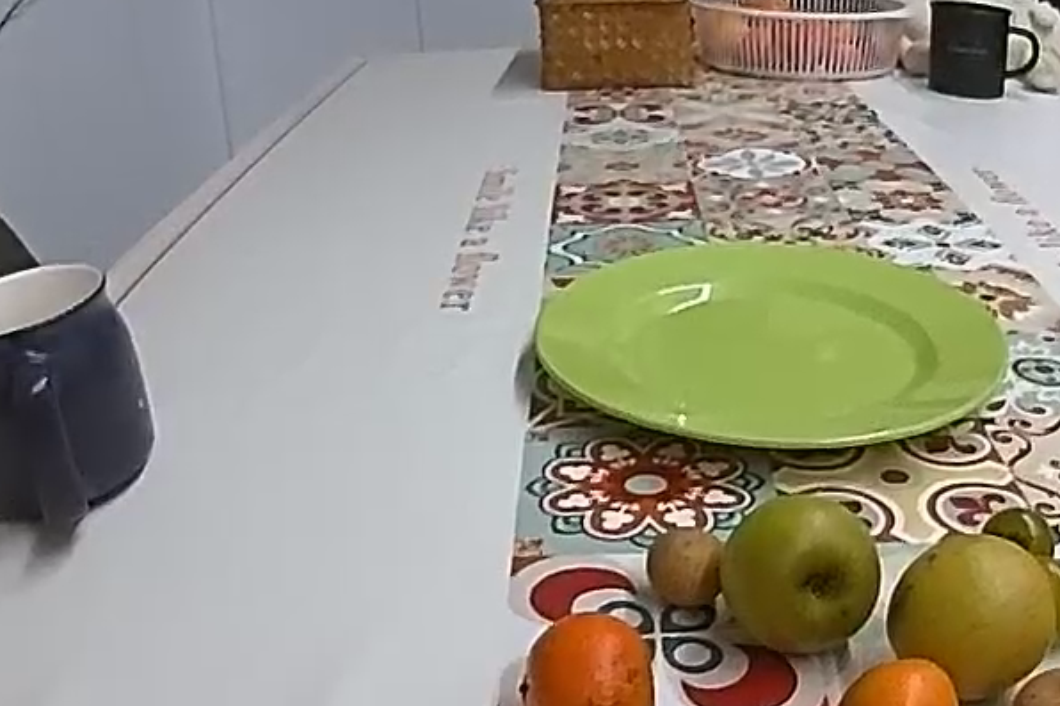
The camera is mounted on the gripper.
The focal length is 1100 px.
Input: Would a gripper starting at the right edge of the image have less or more risk of hitting the green apple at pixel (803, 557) than one at the left edge?
Output: more
Input: Which side of the white basket at pixel (753, 27) would you tap to send it toward the middle of the picture, right or left?
Output: right
Input: Suppose the right side of the image were blacked out. Would the green plate at pixel (733, 340) be hidden?
Output: yes
Input: Suppose a leash fixed at the camera lets a toy go as far as the black mug at pixel (971, 36) at most. Could the toy get to the green apple?
Output: yes
Input: If you average the pixel positions of the green apple and the black mug at pixel (971, 36), is the result to the left or right of the black mug at pixel (971, 36)?
Output: left
Input: Turning the camera which way, right or left, would succeed in moving the black mug at pixel (971, 36) toward the centre of the frame?
Output: right
